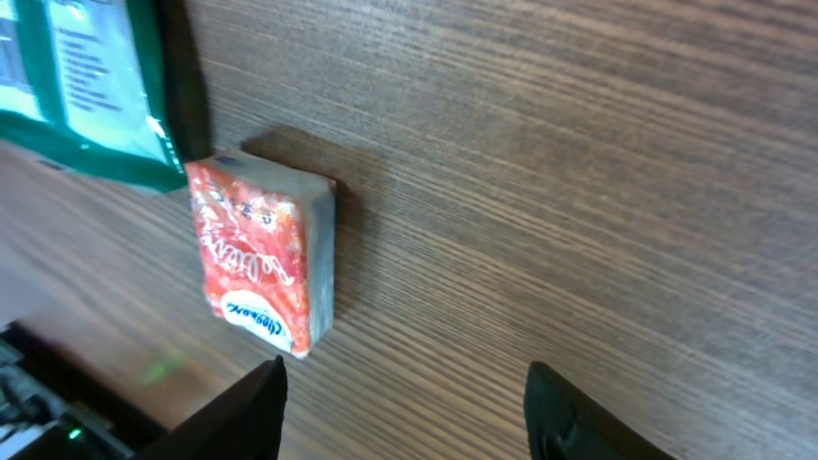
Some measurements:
- Should the end effector go left or right so it's aligned with the green pack at (83, 114)? Return JSON.
- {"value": "left"}
- How far does the hand have to reach forward to get level with the green pack at (83, 114) in cm? Return JSON.
- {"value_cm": 11.2}
- Quick one: in the hand's frame, is the green pack at (83, 114) up or down from the tool line, and how far in cm? Return JSON. Count down as positive.
- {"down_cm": -4.2}
